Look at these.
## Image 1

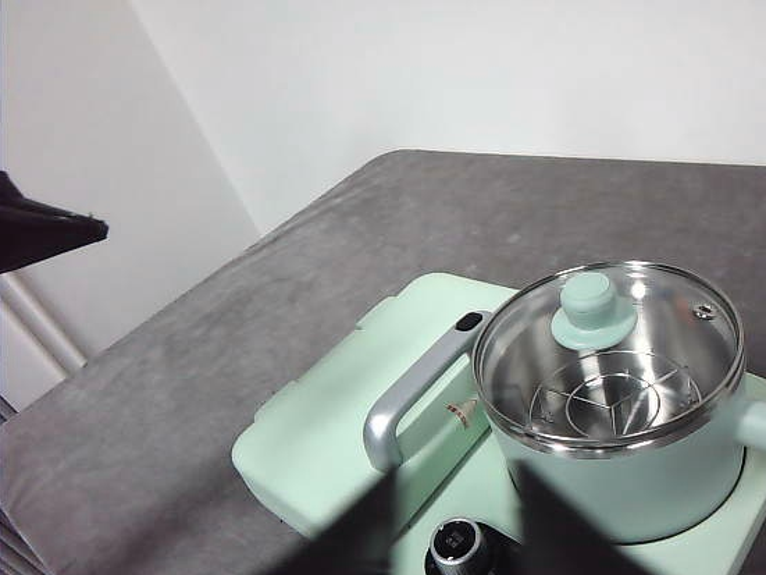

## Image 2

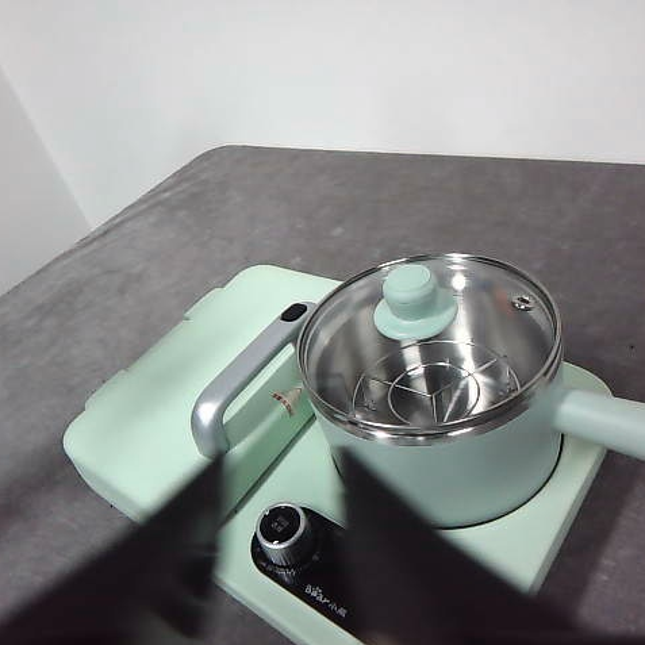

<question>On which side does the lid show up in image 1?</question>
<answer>right</answer>
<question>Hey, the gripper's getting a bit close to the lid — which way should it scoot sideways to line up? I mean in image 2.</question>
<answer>right</answer>
